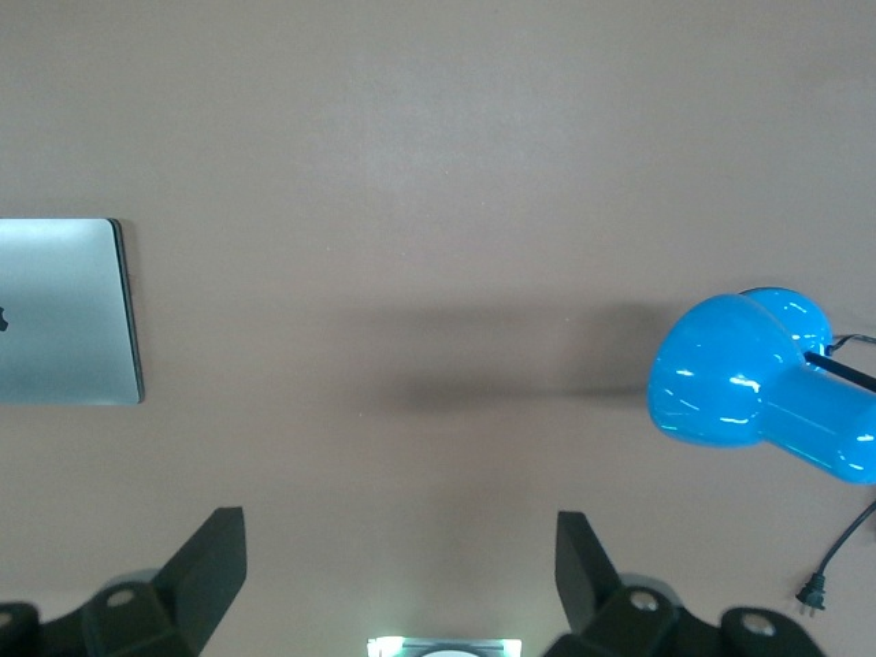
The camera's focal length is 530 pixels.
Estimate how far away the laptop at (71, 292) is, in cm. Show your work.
True span ≈ 21.3 cm
Endpoints: (71, 219), (71, 404)
Apparent span = 404 − 219 = 185 px
Distance from the camera = focal length × true span / apparent span = 530 × 21.3 / 185 = 61.0 cm
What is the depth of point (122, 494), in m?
0.65
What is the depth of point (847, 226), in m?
0.54
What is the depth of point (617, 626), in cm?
9.7
